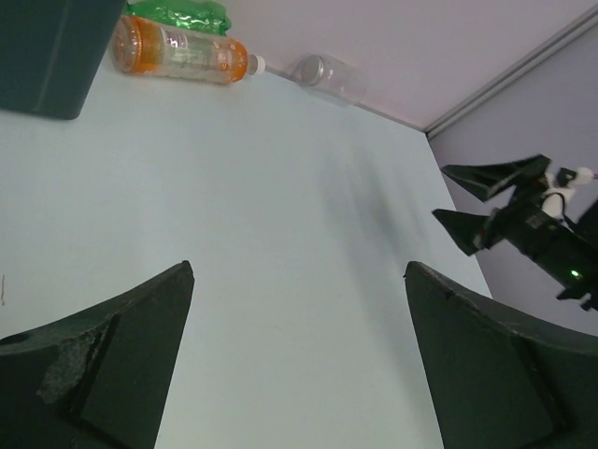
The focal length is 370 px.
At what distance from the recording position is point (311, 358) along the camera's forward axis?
454 mm

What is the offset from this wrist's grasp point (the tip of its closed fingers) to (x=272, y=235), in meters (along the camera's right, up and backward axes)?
(-0.039, 0.007, -0.352)

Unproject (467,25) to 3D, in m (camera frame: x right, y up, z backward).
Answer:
(0.327, 0.398, -0.714)

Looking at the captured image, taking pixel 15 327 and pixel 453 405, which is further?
pixel 15 327

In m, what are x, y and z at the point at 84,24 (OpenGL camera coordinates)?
(-0.172, 0.160, -0.286)

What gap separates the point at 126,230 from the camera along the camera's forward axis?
1.253 feet

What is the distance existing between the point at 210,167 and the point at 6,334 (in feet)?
0.92

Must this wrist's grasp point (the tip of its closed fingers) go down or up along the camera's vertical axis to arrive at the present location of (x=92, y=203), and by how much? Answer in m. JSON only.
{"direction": "up", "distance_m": 0.042}

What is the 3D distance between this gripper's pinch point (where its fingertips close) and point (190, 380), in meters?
0.27

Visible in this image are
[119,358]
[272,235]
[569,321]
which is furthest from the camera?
[569,321]

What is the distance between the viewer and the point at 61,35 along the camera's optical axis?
0.949 feet

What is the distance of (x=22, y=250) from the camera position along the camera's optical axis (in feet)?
1.04

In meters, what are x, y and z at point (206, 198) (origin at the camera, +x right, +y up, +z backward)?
(-0.121, 0.036, -0.461)

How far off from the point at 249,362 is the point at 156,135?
297mm

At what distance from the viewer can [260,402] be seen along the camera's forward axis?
0.39 metres

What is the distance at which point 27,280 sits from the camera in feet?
1.02

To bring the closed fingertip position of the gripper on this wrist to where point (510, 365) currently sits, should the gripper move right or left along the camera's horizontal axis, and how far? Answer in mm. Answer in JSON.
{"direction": "right", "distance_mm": 44}

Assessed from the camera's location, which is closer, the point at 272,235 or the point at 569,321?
the point at 272,235

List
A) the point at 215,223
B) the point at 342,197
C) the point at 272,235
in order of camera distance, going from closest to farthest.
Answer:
the point at 215,223 < the point at 272,235 < the point at 342,197

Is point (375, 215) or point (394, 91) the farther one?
point (394, 91)

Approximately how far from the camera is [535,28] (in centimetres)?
76.3

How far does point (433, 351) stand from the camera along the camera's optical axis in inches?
4.66

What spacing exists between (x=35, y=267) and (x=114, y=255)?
66mm

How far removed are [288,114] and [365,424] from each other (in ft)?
1.63

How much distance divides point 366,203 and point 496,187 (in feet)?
0.83

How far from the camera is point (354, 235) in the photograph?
0.61 meters

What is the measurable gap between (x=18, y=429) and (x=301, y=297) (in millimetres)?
429
